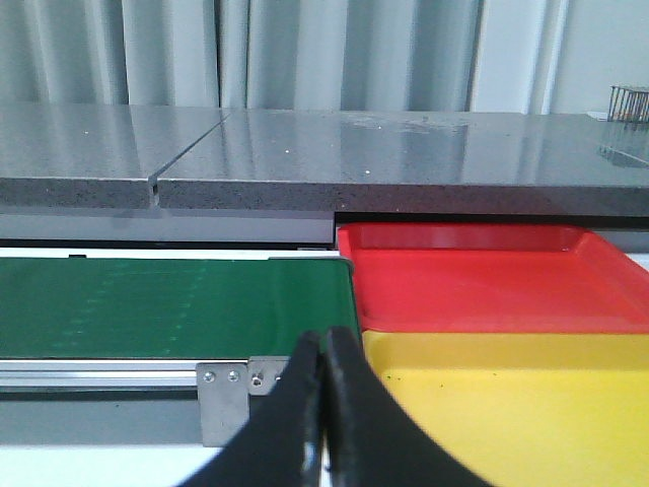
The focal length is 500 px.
Suppose the photo fades out column by column, beginning on the right. Is the yellow tray located at column 532, row 410 gone before the middle of the picture? -> yes
For the quickest grab of the yellow tray located at column 532, row 410, should the gripper parked at the left or right edge of the picture be used? -> right
Where should a robot be, left or right of the green conveyor belt located at column 66, row 308, to pull it away from the side edge of the picture it's nearest? -> right
On a round trip from its current spot to the green conveyor belt located at column 66, row 308 and back, does the gripper's return leg head left in the camera view? -> no
